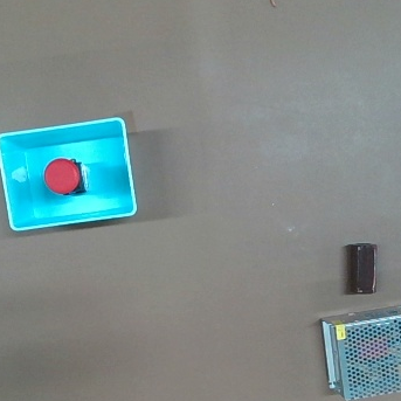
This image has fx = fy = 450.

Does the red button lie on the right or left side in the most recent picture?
left

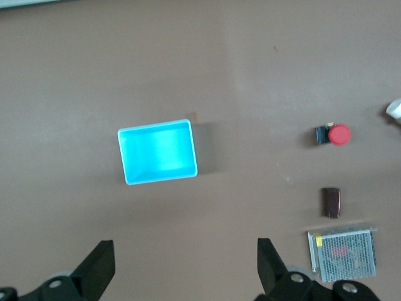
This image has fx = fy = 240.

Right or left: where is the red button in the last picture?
right

